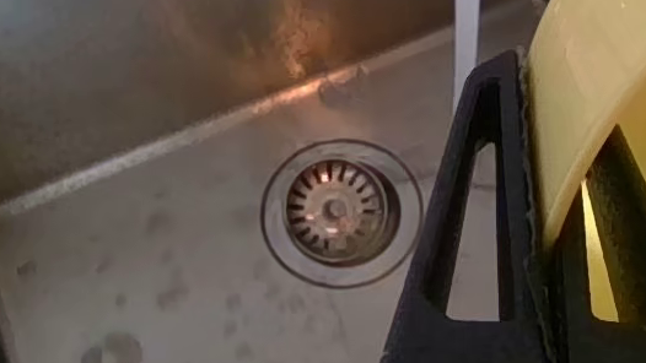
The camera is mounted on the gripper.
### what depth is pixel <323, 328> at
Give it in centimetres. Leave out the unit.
57.7

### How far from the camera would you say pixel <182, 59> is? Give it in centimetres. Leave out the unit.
56.4

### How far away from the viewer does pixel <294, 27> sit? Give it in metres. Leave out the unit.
0.586

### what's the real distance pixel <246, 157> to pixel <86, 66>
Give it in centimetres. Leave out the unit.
15.2

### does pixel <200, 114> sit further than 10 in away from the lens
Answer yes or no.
Yes

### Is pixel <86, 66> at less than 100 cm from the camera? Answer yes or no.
Yes

